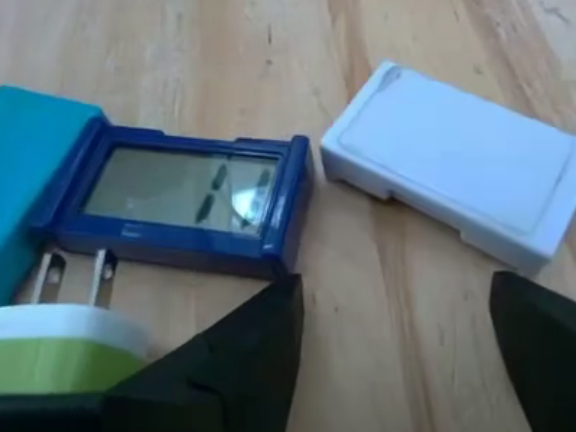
Operator: In this picture, how far from the camera is the point at 305,139?
Robot: The scene depth at the point at 305,139 is 11 centimetres.
Operator: What depth does the camera see the point at 292,165 at?
Robot: The scene depth at the point at 292,165 is 11 centimetres.
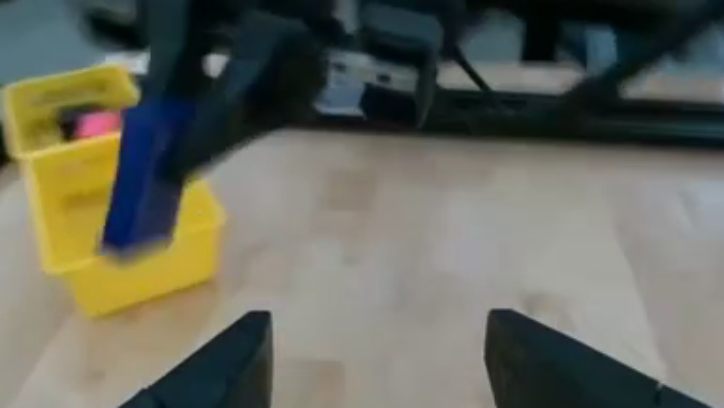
Operator: In this picture, how far from the camera is the point at 298,397?
Robot: The scene depth at the point at 298,397 is 34 centimetres.
Operator: What depth does the camera see the point at 508,53 at?
Robot: The scene depth at the point at 508,53 is 85 centimetres.
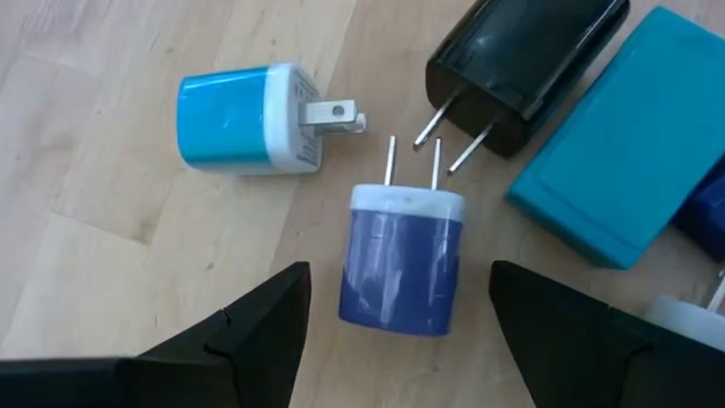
Operator: In this picture, how far from the camera is the point at 483,264?
Robot: The scene depth at the point at 483,264 is 11 centimetres.
Operator: What depth does the camera see the point at 197,196 at?
Robot: The scene depth at the point at 197,196 is 13 centimetres.
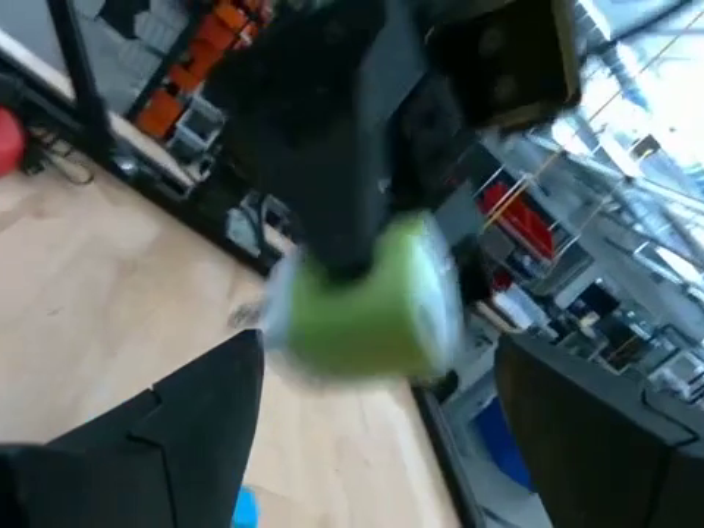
Operator: In this picture, how far from the camera is the point at 553,492?
Robot: The scene depth at the point at 553,492 is 8 centimetres.
Operator: What depth does the camera see the point at 276,185 at?
Robot: The scene depth at the point at 276,185 is 11 centimetres.
